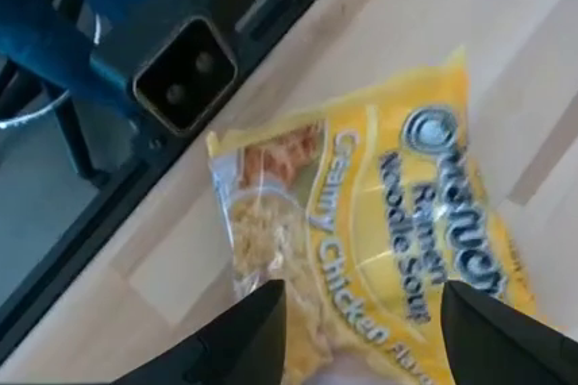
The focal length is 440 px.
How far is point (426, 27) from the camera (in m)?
0.211
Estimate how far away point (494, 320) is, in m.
0.080
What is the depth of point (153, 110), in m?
0.181
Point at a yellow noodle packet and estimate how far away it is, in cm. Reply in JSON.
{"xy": [363, 222], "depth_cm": 15.5}
